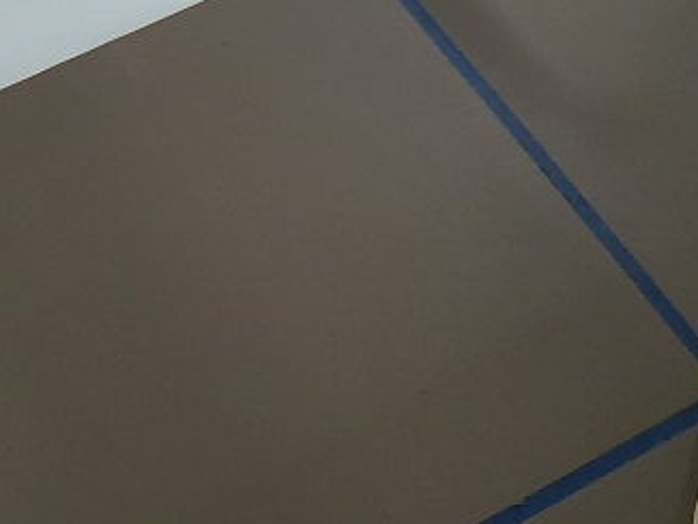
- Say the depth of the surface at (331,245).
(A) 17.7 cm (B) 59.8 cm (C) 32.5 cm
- B
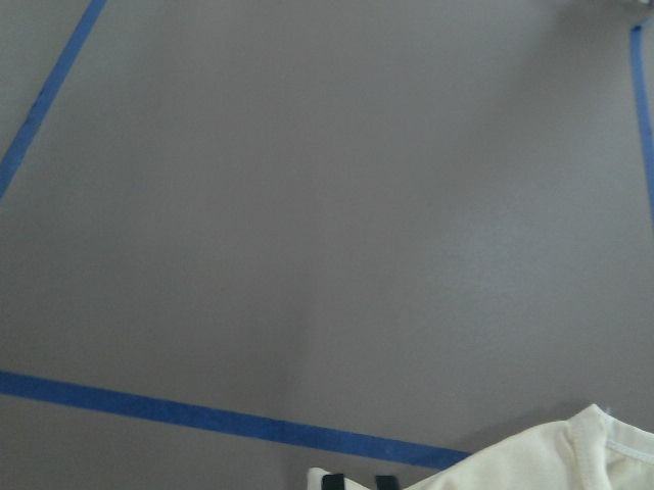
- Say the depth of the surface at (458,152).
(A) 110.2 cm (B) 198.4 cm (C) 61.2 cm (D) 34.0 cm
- D
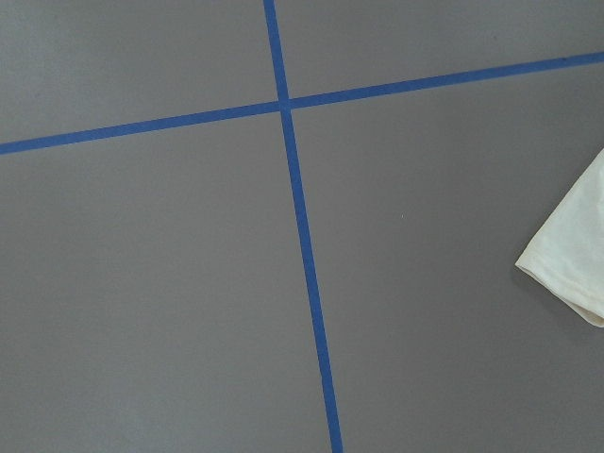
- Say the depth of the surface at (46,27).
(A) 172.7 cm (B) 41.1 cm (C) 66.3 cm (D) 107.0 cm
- B
